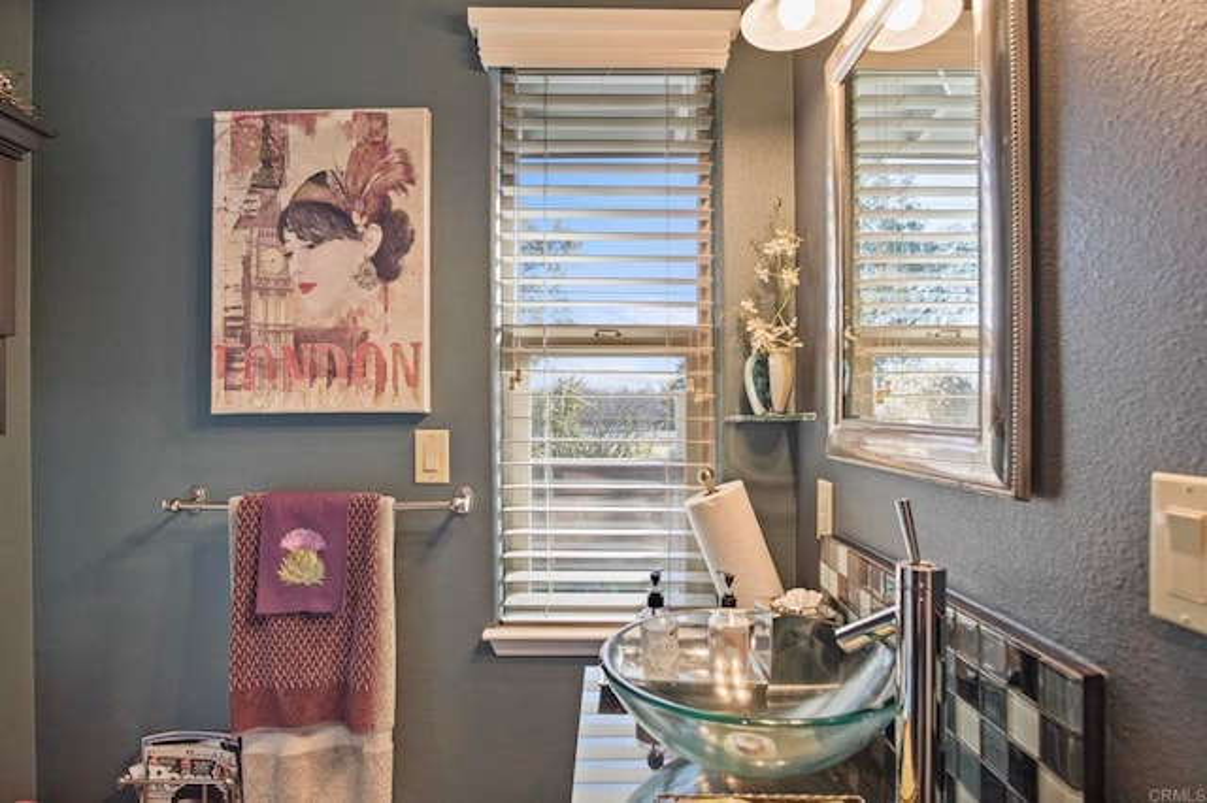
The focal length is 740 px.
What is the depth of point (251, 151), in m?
1.526
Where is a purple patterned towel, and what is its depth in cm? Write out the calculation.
Location: (302, 553)
Endpoints: (293, 611), (312, 494)
Size in the image = √((312 − 293)² + (611 − 494)²) = 119 px
Actual size ≈ 23.1 cm
Depth = focal length × actual size / size in the image = 740 × 23.1 / 119 = 143.6 cm
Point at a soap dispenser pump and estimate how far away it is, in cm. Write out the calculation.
Location: (659, 632)
Endpoints: (655, 570), (662, 677)
Size in the image = √((662 − 655)² + (677 − 570)²) = 107 px
Actual size ≈ 16.1 cm
Depth = focal length × actual size / size in the image = 740 × 16.1 / 107 = 111.3 cm
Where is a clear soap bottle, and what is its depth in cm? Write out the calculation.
Location: (730, 639)
Endpoints: (727, 572), (736, 690)
Size in the image = √((736 − 727)² + (690 − 572)²) = 118 px
Actual size ≈ 17.8 cm
Depth = focal length × actual size / size in the image = 740 × 17.8 / 118 = 111.6 cm
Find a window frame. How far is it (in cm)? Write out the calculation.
Location: (604, 53)
Endpoints: (542, 653), (604, 14)
Size in the image = √((604 − 542)² + (653 − 14)²) = 642 px
Actual size ≈ 130.7 cm
Depth = focal length × actual size / size in the image = 740 × 130.7 / 642 = 150.7 cm
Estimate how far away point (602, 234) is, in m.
1.568
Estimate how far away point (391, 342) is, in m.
1.526
